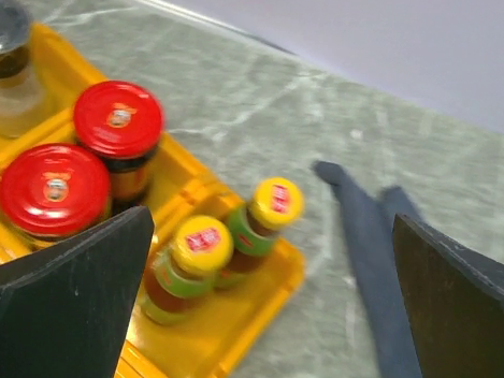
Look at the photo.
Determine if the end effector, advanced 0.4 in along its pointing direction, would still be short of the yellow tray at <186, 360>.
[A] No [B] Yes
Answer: B
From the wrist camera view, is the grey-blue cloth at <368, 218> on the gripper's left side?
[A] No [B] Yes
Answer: A
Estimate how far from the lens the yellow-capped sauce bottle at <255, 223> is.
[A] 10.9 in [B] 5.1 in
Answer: A
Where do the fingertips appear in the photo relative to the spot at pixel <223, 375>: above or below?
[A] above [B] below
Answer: A
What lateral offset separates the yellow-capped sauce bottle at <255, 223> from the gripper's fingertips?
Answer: 0.7 in left
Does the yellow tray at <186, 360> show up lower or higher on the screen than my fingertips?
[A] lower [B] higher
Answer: A
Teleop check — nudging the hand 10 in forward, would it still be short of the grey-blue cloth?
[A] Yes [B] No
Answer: B
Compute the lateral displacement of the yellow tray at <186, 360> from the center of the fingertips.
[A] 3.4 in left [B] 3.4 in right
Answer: A
